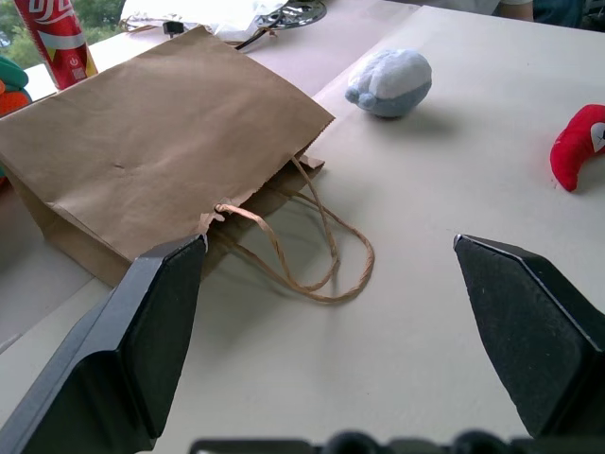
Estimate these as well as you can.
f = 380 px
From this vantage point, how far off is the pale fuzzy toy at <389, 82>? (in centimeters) 35.9 cm
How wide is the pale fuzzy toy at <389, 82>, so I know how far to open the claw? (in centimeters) 7.5 cm
